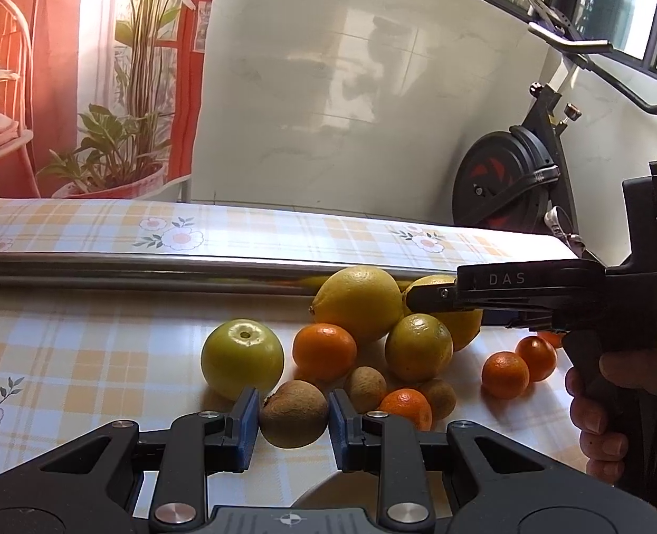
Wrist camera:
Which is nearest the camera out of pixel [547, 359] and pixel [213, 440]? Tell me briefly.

Closer: pixel [213, 440]

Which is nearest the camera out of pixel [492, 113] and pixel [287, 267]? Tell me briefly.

Closer: pixel [287, 267]

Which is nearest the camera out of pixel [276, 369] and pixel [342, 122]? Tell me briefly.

Closer: pixel [276, 369]

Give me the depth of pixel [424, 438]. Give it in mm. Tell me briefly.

93 mm.

